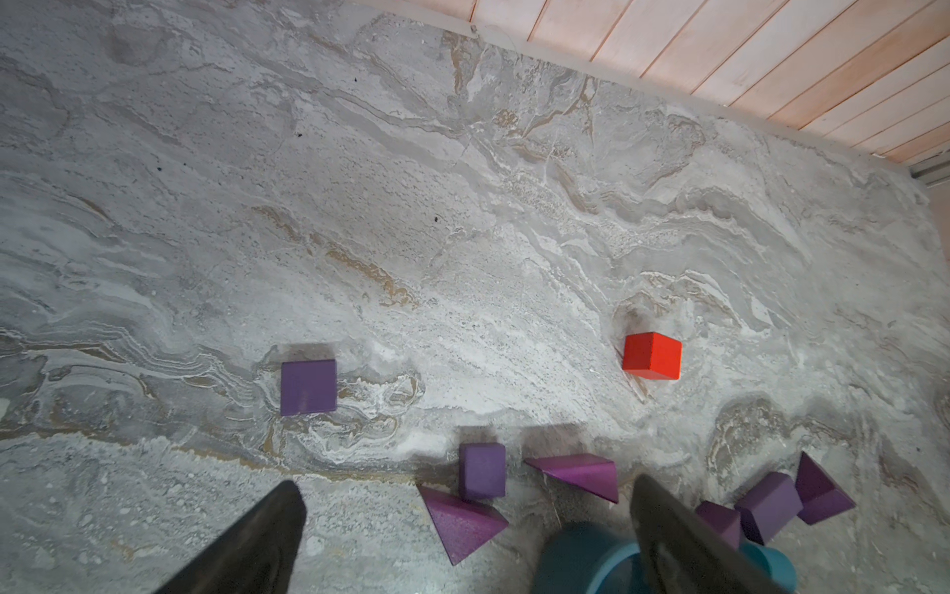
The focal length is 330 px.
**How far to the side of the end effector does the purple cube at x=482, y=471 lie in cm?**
right by 1.0

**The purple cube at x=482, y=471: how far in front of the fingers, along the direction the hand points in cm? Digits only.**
8.6

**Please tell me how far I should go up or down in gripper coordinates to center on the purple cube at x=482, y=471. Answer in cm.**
down by 10.2

